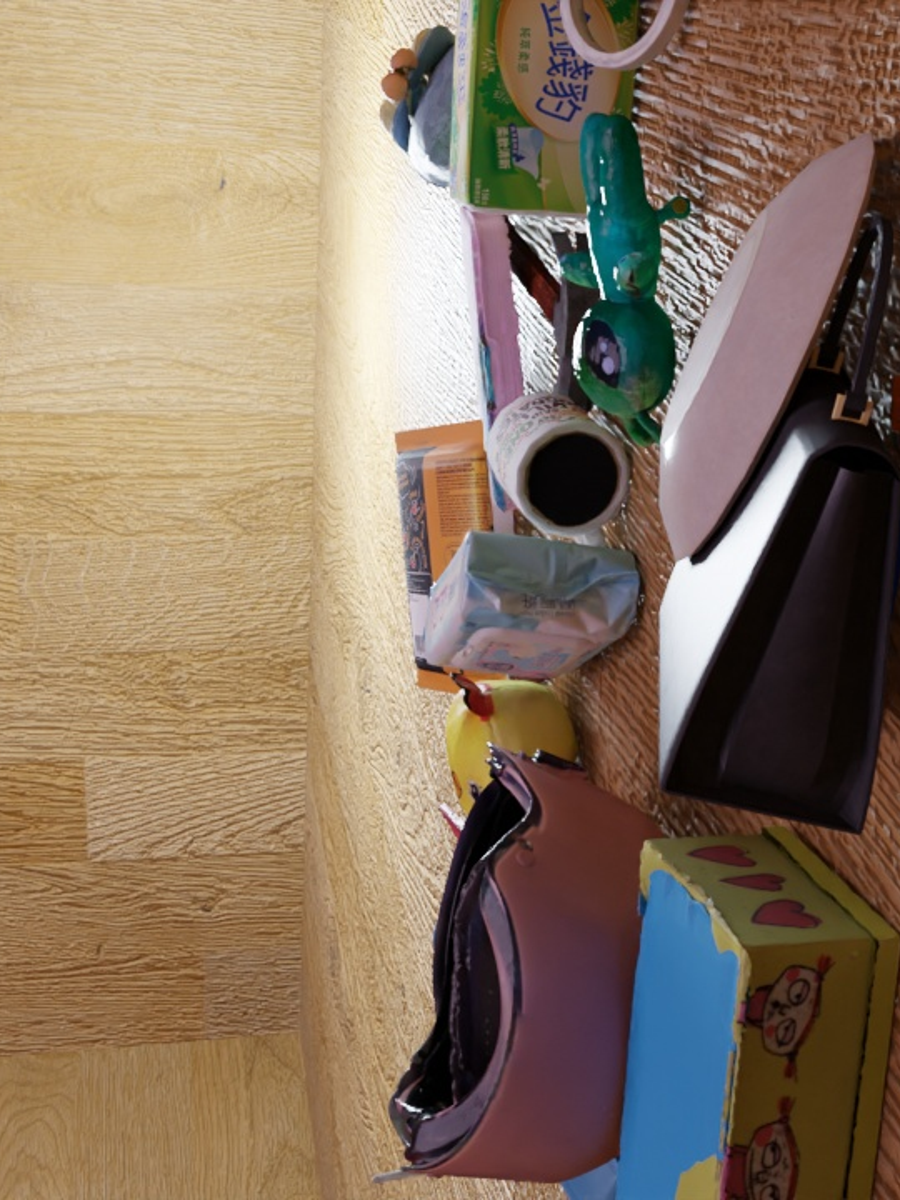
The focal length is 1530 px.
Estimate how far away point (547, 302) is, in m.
1.132
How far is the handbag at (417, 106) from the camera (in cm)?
116.5
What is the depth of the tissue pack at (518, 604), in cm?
100.7
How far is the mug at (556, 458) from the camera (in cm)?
100.4
